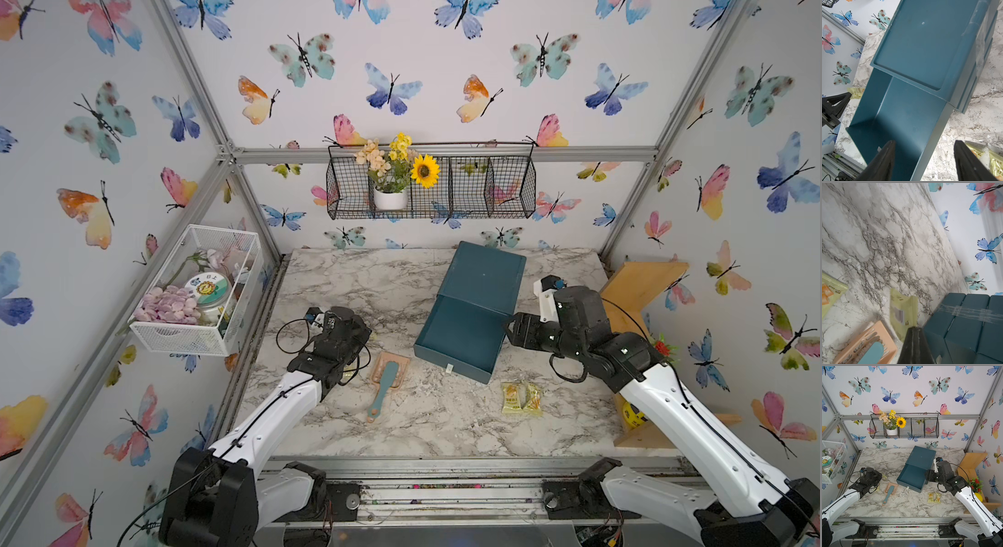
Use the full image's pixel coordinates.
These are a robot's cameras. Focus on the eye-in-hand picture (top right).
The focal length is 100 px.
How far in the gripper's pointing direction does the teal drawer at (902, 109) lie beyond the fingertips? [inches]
5.1
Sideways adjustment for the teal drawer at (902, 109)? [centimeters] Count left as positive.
4.8
